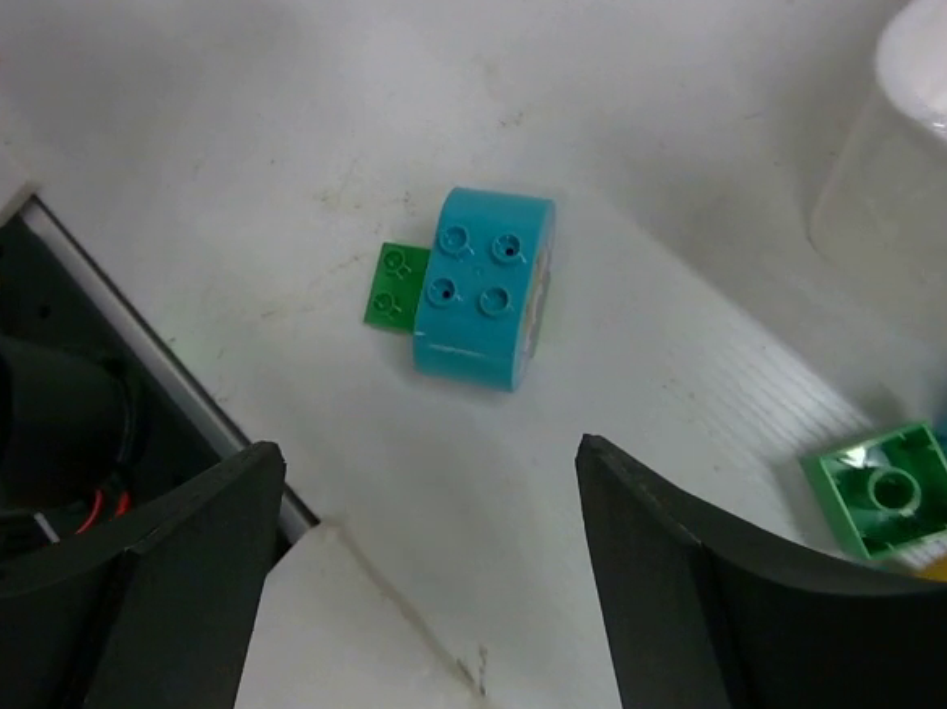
1. If a person described the green block at (889, 494) as being to the left of the cyan cube at (486, 280) here, did they make an error?
Yes.
2. To push the green block at (889, 494) away from the cyan cube at (486, 280), which side of the green block at (889, 494) does my hand go on, right or left, from the camera's view?
Left.
